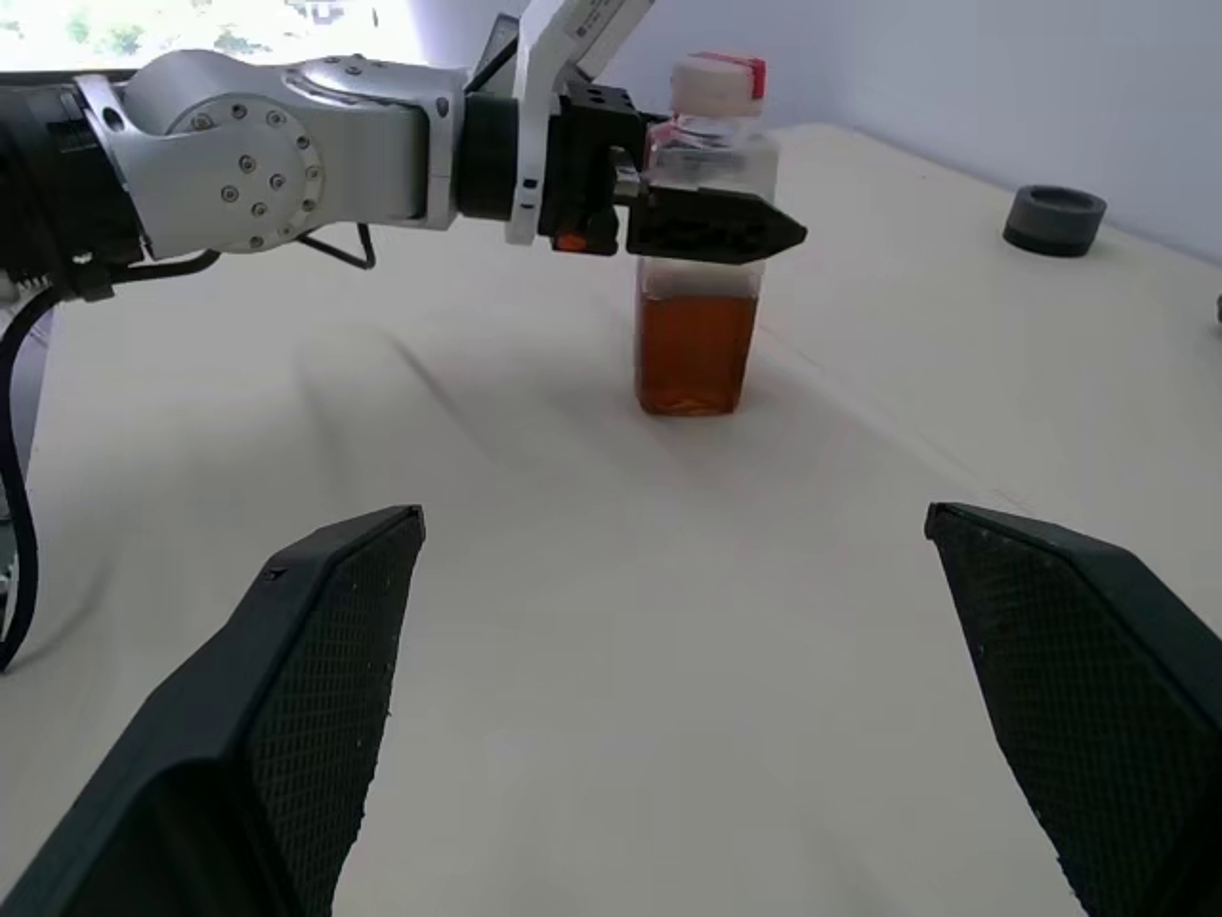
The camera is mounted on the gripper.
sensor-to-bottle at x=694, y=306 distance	33.8 cm.
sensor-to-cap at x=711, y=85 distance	29.1 cm.
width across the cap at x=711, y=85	2.3 cm.
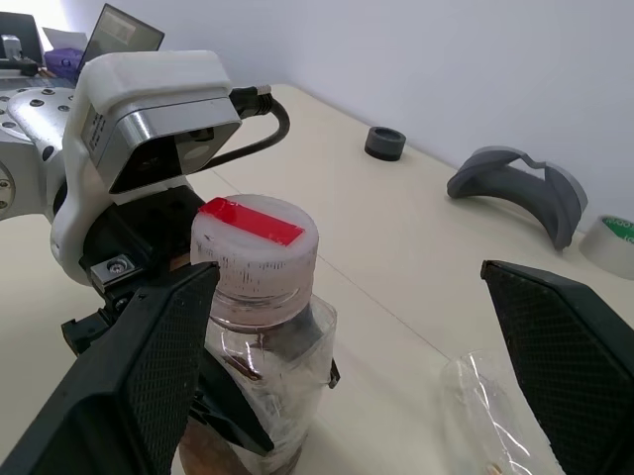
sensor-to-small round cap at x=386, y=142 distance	64.5 cm.
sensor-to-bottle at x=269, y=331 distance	12.5 cm.
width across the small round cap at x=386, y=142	6.2 cm.
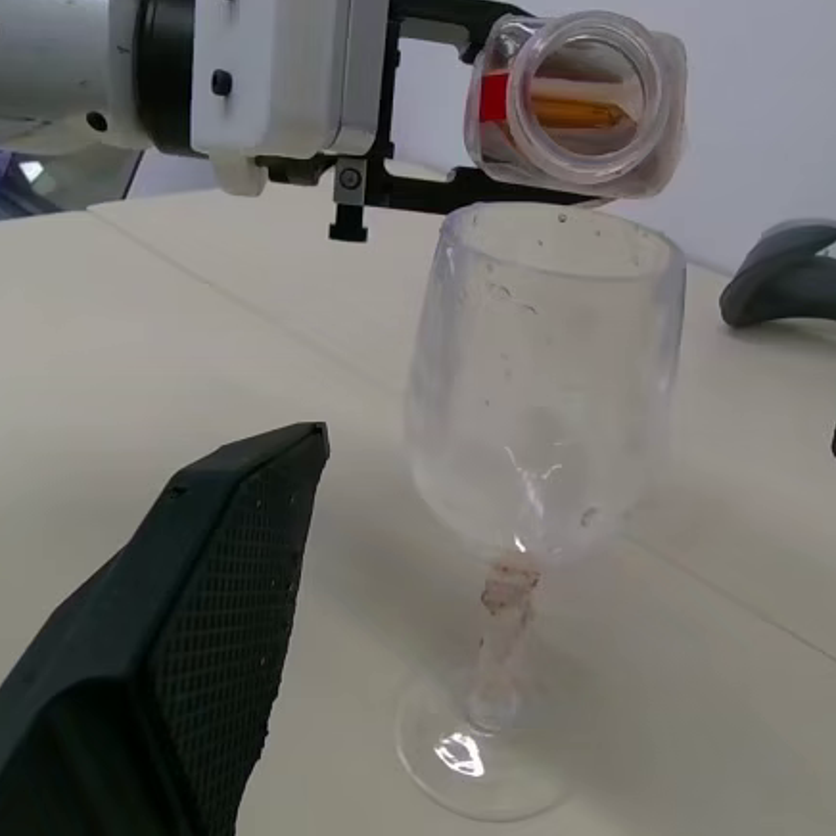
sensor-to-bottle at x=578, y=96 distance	18.8 cm.
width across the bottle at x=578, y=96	5.5 cm.
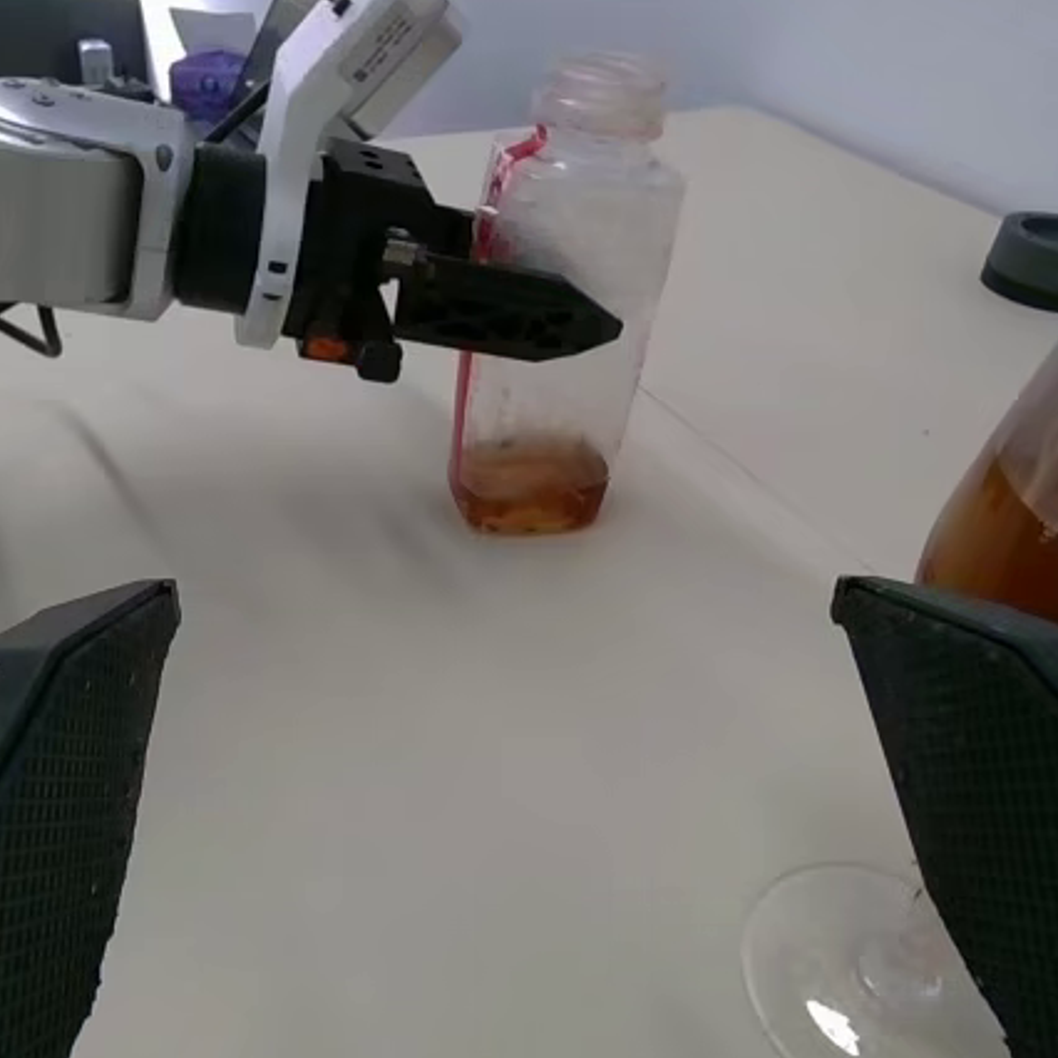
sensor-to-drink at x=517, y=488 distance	36.1 cm.
